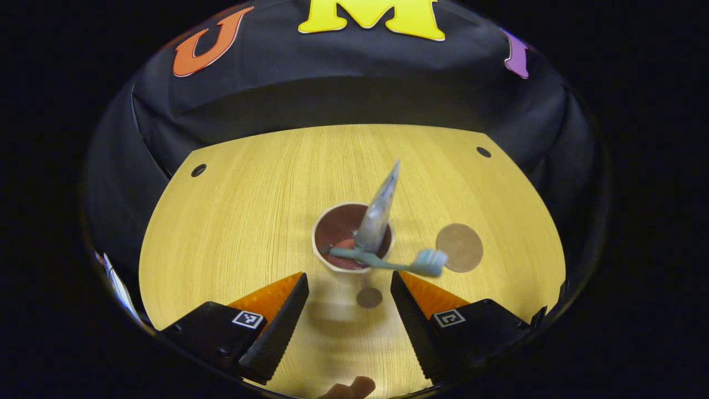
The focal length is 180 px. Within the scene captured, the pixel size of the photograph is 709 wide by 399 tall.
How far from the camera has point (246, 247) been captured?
0.768ft

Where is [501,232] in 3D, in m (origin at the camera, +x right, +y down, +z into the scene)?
(0.283, 0.059, 0.246)

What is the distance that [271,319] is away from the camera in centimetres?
7.2

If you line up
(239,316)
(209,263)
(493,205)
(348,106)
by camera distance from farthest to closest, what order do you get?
(348,106) → (493,205) → (209,263) → (239,316)

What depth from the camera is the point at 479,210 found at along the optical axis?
0.279 meters

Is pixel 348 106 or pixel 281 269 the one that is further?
pixel 348 106

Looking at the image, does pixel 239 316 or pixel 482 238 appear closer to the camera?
pixel 239 316

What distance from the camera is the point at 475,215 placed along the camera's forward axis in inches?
10.68

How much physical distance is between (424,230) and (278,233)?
0.737 ft

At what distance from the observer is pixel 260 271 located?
0.697 feet

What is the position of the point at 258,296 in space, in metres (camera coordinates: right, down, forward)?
(-0.063, 0.070, 0.092)

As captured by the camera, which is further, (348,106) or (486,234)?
(348,106)

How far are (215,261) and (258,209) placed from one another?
0.132 metres

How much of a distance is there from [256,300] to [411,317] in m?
0.101

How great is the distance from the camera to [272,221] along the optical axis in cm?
26.5

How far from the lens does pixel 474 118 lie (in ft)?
1.430

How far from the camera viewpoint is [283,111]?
0.392 meters

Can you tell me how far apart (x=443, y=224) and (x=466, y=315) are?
0.731ft

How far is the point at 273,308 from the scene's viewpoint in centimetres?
8.3

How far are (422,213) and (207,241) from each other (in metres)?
0.385

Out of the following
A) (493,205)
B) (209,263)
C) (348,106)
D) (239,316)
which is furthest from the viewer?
(348,106)

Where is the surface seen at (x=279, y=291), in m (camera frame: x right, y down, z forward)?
(-0.052, 0.069, 0.104)

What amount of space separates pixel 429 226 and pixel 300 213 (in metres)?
0.208
